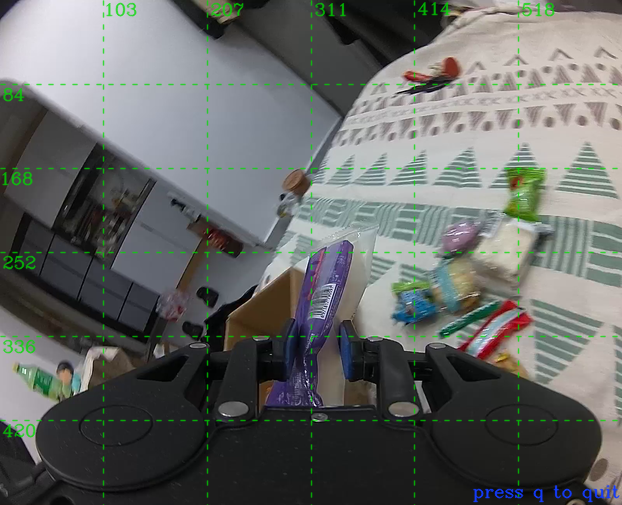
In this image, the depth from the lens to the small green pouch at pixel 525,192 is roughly 22 centimeters.
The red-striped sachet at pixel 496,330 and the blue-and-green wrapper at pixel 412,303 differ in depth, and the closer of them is the red-striped sachet.
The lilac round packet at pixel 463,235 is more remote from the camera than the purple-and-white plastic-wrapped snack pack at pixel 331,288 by 12 centimeters.
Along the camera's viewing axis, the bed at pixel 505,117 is 30 centimeters out.
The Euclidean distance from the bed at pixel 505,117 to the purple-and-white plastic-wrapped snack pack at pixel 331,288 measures 35 centimeters.
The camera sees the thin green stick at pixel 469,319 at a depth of 24 centimeters.
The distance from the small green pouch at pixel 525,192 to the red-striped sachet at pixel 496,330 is 13 centimeters.
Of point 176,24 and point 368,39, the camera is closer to point 368,39.
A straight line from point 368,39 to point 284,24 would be 80 centimeters long.
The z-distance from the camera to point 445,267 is 27 centimeters.
